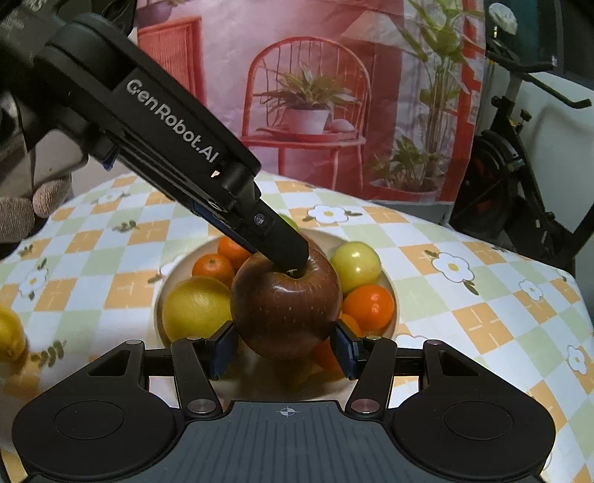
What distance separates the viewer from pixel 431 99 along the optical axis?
783mm

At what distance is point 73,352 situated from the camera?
18.5cm

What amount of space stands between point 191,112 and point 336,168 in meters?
0.94

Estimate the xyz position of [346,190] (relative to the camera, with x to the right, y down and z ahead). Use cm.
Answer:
(22.8, -25.7, 99.4)

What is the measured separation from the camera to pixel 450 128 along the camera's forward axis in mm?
851

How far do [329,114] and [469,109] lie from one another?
59.7 cm

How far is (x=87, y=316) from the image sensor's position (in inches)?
8.63

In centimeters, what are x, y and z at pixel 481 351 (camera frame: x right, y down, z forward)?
(17.2, 8.0, 18.8)

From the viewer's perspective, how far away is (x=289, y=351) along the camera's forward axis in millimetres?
123

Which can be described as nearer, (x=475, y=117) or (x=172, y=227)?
(x=172, y=227)

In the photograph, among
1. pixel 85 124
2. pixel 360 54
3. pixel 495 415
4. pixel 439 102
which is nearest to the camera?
pixel 495 415

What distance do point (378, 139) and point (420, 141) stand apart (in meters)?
0.18

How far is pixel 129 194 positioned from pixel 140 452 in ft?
1.64

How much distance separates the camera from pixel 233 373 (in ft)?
0.59

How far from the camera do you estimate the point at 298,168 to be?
91.7cm

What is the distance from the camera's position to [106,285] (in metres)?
0.26

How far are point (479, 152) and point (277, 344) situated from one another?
127.2 centimetres

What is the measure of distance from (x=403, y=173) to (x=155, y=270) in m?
0.98

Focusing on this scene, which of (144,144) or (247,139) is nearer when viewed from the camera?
(144,144)

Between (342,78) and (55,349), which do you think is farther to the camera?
(342,78)

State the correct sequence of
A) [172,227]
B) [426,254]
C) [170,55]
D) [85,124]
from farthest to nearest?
[170,55] > [172,227] > [426,254] > [85,124]

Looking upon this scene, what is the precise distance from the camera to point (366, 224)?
354 millimetres

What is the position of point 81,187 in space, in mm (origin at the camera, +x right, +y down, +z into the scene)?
(-1005, -358, 1066)
